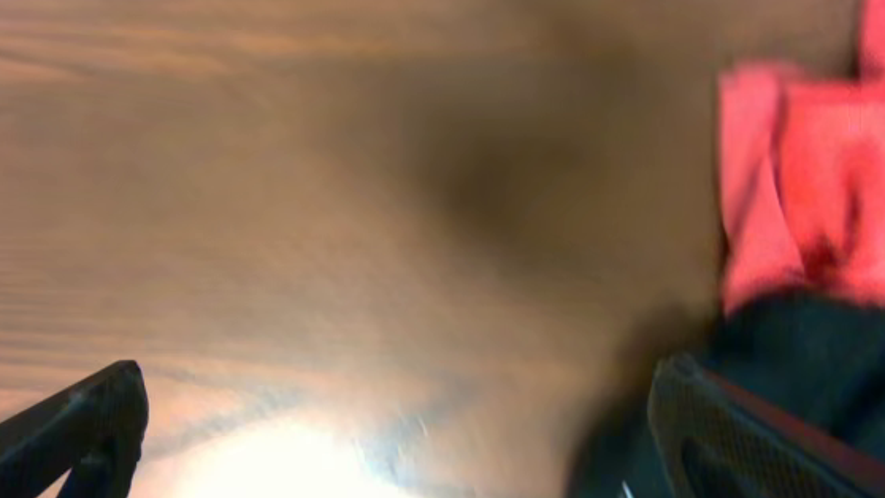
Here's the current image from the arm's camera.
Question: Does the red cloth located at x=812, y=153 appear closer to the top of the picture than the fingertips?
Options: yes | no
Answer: yes

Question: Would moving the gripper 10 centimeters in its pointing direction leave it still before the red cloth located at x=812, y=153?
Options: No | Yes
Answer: Yes

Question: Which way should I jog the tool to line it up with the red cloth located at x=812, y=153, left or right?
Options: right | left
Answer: right

